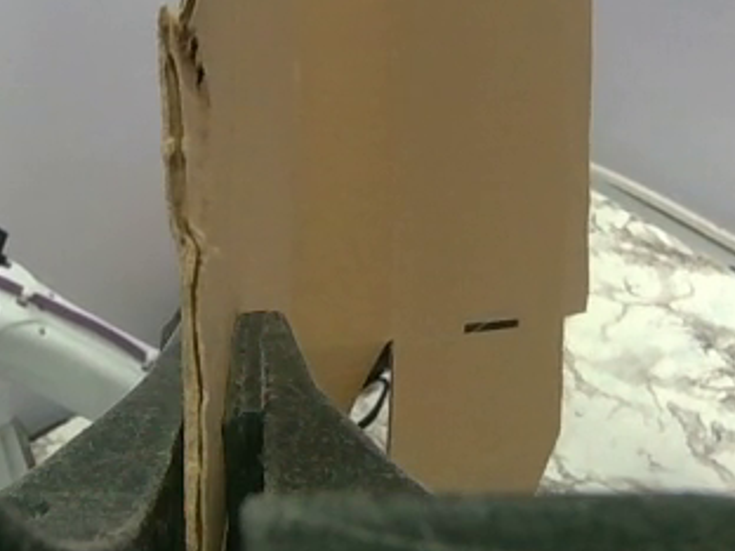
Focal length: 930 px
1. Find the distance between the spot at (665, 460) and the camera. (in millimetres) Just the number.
824
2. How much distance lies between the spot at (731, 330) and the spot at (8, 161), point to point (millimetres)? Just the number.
719
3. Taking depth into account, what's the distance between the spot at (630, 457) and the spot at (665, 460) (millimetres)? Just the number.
28
